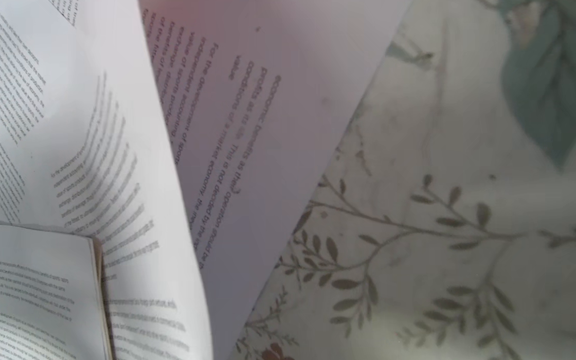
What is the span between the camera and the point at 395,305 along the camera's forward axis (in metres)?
0.11

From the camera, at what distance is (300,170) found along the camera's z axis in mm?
123

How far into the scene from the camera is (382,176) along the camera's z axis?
111 mm

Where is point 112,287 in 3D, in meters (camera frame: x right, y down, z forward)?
(-0.100, 0.058, 0.179)

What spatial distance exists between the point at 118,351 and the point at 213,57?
161mm

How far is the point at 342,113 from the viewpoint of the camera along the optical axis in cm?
11.5

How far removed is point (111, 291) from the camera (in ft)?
0.59

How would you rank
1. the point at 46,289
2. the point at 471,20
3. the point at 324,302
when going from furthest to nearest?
1. the point at 46,289
2. the point at 324,302
3. the point at 471,20

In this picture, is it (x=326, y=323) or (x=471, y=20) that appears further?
(x=326, y=323)

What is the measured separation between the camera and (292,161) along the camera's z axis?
0.12 m

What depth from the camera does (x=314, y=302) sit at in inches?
4.87

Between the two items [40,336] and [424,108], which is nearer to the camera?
[424,108]

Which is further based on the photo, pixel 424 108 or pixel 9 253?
pixel 9 253

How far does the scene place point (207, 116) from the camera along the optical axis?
0.458 ft

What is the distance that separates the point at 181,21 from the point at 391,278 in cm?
12.1

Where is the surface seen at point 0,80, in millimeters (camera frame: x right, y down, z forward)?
(-215, -71, 227)

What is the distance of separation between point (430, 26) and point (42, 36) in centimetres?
21.2

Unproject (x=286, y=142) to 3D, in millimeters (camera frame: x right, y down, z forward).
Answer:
(-2, -12, 124)

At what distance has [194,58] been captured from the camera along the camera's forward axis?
14.0 cm

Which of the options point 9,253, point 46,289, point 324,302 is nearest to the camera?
point 324,302

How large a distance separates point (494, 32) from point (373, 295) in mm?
73

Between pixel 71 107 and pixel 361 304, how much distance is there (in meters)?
0.18

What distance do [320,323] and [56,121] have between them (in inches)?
7.41
